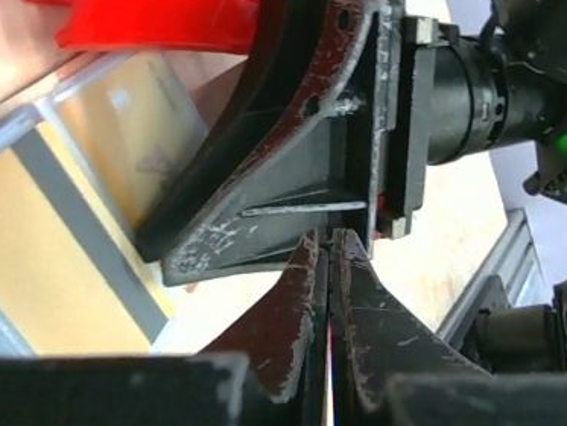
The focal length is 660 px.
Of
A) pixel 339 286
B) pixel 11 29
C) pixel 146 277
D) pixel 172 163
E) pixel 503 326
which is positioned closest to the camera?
pixel 339 286

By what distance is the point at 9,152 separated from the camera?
21.1 cm

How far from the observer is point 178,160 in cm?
29.0

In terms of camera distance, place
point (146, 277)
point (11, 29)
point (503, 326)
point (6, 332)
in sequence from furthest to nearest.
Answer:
1. point (503, 326)
2. point (146, 277)
3. point (11, 29)
4. point (6, 332)

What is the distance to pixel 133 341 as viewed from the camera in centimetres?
24.2

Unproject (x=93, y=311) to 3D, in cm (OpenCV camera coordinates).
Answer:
(-6.4, 3.3, 23.1)

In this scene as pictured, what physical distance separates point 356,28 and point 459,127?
3.00 inches

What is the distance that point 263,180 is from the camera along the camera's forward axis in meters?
0.24

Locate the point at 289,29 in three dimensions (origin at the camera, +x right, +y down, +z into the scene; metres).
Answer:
(0.003, -0.074, 0.260)

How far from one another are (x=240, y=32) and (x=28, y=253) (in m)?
0.13

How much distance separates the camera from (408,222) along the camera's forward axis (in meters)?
0.26

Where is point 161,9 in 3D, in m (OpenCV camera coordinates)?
(-0.044, -0.074, 0.238)

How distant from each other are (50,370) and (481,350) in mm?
547

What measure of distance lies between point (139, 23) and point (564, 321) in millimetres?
417

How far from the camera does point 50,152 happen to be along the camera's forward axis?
0.23 m

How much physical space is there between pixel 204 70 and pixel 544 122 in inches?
6.53

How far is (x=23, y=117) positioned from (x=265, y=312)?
6.09 inches

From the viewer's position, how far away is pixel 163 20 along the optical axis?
243 mm

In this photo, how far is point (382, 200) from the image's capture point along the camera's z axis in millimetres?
258

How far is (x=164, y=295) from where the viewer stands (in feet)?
0.86

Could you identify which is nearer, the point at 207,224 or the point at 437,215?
the point at 207,224

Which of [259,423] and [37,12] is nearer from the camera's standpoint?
[259,423]
